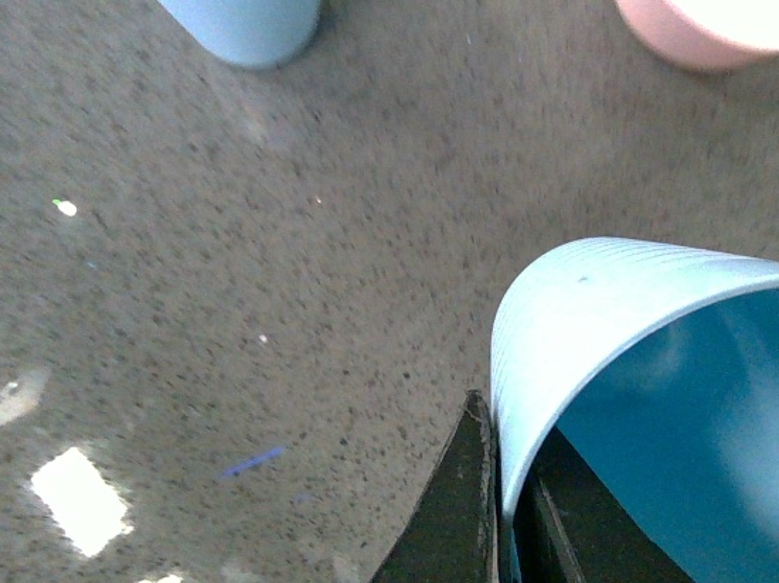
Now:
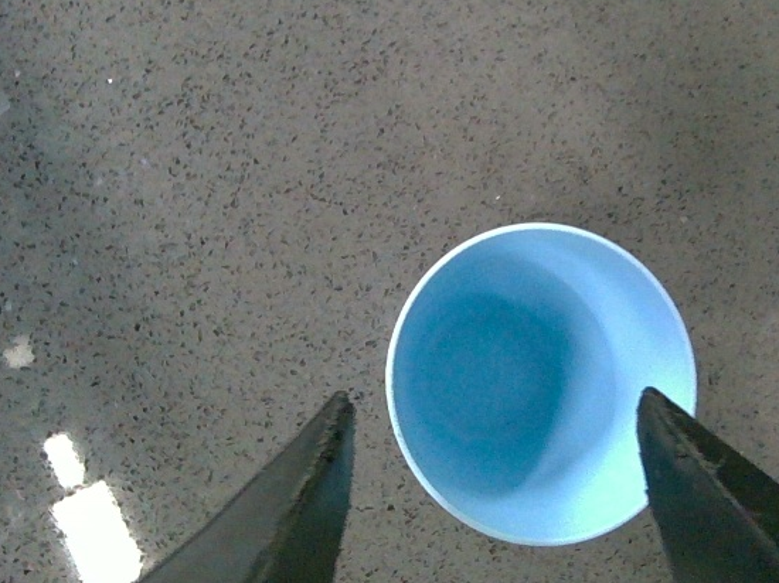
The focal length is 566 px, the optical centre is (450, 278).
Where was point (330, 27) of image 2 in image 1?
out of view
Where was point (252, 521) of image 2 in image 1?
on the gripper
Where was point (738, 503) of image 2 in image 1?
on the gripper
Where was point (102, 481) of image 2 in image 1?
out of view
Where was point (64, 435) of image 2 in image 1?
out of view
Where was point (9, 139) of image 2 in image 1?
out of view
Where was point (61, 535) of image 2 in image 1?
out of view
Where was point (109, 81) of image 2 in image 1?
out of view
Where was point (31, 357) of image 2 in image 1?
out of view
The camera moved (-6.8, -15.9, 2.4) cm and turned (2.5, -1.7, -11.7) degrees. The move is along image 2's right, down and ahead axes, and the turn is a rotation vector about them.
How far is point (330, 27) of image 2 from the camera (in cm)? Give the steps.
Same point in image 1: out of view, so can't triangulate
Estimated depth ≈ 23.4 cm
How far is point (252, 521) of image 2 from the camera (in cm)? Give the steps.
Same point in image 1: it moves with the camera, so can't triangulate
Estimated depth ≈ 6.7 cm
